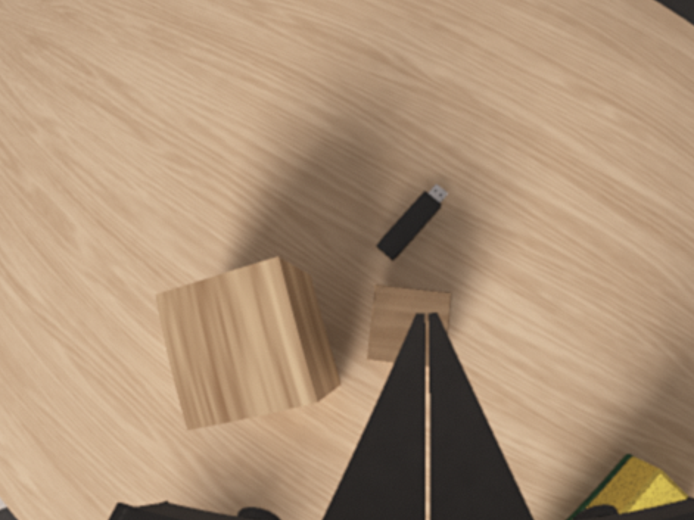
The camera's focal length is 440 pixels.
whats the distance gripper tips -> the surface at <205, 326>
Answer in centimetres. 10.3 cm
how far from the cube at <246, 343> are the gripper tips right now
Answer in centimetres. 8.9 cm
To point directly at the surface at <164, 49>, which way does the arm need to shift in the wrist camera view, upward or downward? up
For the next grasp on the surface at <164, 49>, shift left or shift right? left
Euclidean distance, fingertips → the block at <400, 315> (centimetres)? 8.5 cm
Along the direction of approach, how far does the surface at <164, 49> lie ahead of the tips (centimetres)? 19.4 cm
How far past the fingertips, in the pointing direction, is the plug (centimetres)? 12.0 cm
